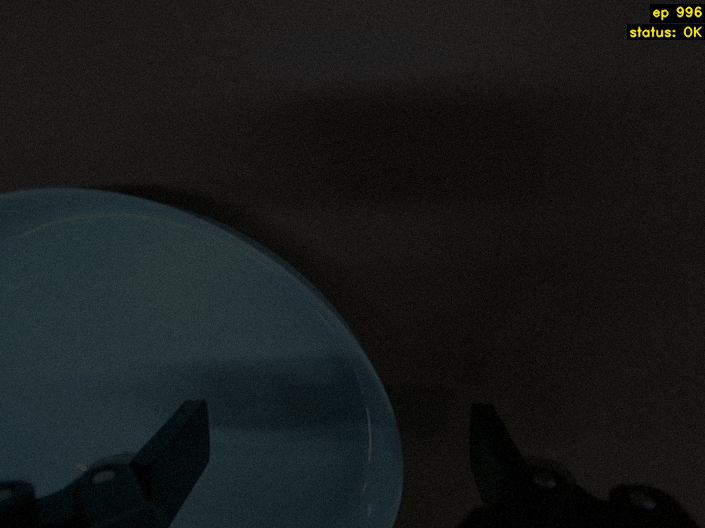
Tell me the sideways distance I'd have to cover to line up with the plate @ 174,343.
left 2.3 in

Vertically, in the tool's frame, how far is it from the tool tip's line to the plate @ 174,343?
up 1.1 in

